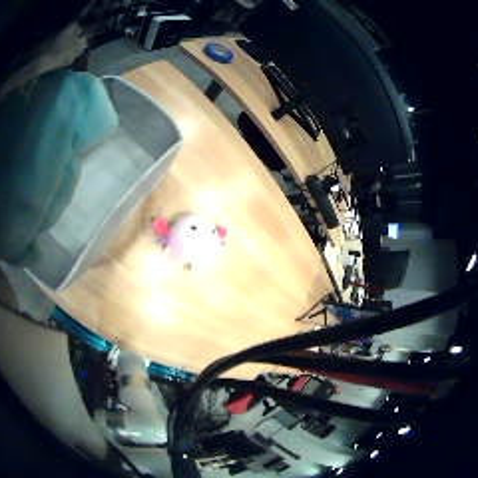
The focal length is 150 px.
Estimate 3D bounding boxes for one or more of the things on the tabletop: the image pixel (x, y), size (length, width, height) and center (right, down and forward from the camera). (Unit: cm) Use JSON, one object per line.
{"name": "pink stuffed toy", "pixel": [194, 239], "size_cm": [17.1, 11.2, 9.5], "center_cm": [-11.7, 0.3, 33.7]}

